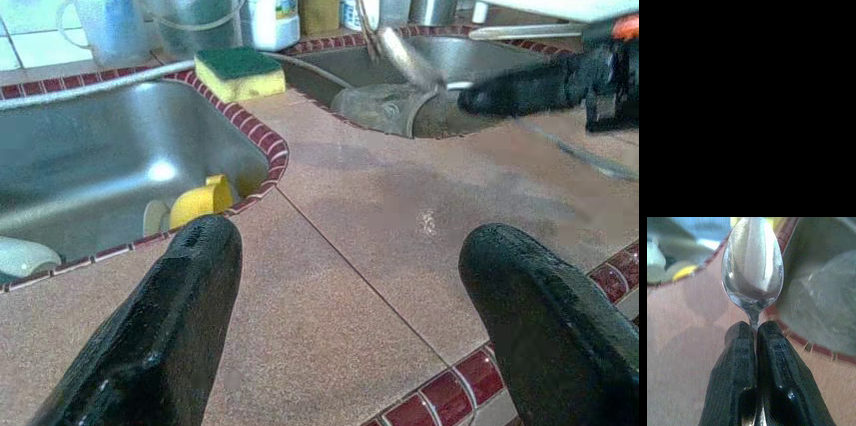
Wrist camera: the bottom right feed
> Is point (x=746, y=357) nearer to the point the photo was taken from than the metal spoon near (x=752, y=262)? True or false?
True.
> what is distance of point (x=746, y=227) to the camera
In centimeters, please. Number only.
11.3
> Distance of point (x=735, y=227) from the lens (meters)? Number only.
0.112
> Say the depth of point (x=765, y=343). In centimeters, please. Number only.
7.6
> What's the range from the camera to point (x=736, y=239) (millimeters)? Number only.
112
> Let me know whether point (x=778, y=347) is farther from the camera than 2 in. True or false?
True.
